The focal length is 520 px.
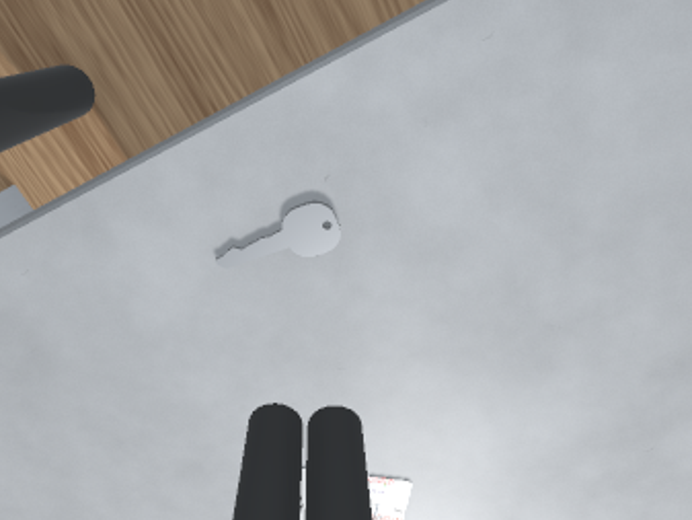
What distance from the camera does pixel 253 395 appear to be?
10.42 inches

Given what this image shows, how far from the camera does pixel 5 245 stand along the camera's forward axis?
0.725 ft

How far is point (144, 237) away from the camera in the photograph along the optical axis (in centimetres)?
22.3

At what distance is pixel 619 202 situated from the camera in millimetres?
228

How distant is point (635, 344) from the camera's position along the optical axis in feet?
0.856

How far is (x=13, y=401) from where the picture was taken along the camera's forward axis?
0.853ft

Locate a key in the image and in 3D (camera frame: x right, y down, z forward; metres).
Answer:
[292,235], at (-0.025, -0.012, 0.223)

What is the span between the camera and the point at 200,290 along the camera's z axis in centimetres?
23.7

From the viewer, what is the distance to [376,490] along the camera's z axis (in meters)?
0.295
